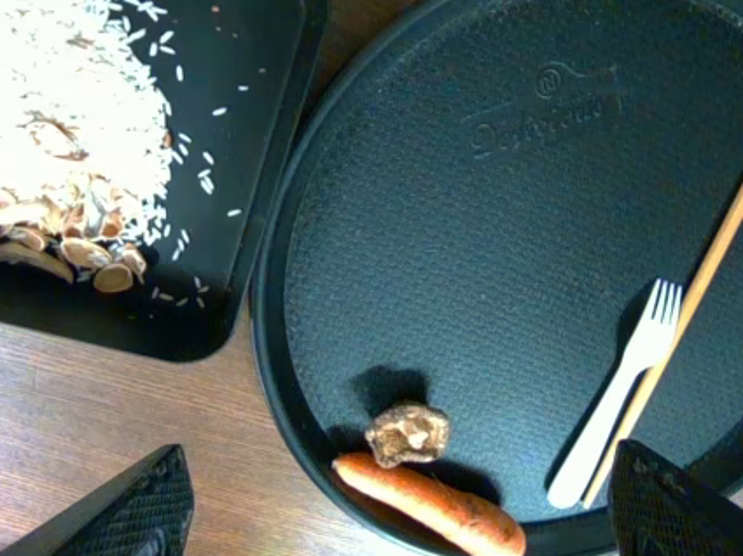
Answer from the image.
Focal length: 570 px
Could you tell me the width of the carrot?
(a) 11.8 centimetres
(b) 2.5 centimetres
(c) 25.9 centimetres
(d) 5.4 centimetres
b

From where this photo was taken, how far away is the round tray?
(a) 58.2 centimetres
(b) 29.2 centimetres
b

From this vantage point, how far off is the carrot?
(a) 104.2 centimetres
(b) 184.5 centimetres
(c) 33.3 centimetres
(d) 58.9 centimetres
c

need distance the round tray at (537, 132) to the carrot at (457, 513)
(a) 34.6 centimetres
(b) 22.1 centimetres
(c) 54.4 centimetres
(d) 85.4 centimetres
b

